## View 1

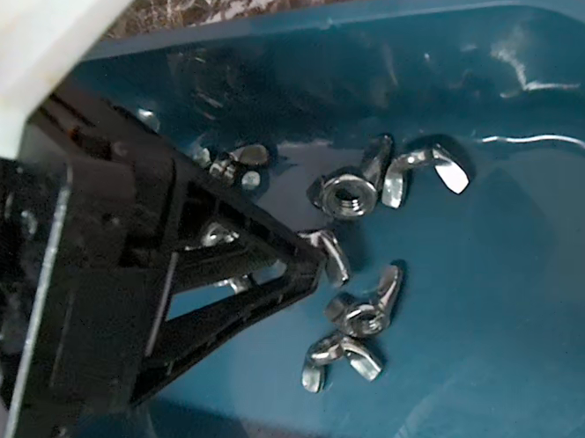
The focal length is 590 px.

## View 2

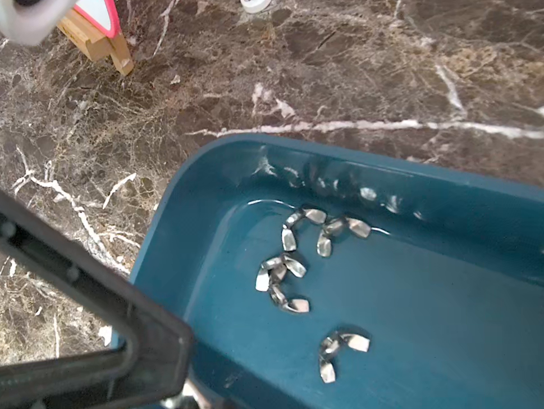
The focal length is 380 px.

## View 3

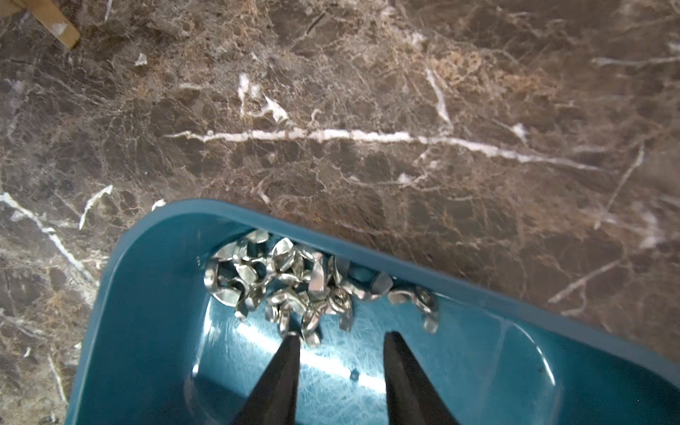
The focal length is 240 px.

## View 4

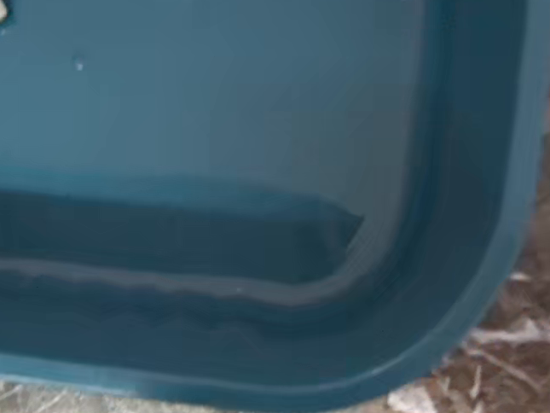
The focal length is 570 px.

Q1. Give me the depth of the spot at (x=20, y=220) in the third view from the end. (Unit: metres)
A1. 0.066 m

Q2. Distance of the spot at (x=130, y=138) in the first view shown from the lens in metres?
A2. 0.144 m

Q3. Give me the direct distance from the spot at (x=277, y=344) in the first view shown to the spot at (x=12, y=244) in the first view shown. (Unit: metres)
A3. 0.121 m

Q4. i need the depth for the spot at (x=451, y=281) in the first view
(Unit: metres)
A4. 0.202 m

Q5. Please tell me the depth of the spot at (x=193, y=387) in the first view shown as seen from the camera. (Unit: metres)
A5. 0.269 m

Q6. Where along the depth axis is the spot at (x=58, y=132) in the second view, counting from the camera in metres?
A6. 0.367 m

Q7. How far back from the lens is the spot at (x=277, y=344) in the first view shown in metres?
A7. 0.245 m

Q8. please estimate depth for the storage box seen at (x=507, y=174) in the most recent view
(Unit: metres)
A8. 0.116 m

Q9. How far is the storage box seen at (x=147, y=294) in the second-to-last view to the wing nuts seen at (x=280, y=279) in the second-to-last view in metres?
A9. 0.067 m

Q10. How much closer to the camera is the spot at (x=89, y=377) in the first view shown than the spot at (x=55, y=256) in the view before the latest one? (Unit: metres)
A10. 0.046 m

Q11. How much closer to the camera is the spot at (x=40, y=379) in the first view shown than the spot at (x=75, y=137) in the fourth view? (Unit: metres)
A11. 0.052 m

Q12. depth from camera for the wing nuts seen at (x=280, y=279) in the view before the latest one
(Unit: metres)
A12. 0.150 m

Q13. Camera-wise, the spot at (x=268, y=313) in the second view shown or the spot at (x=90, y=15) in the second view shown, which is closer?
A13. The spot at (x=268, y=313) in the second view shown

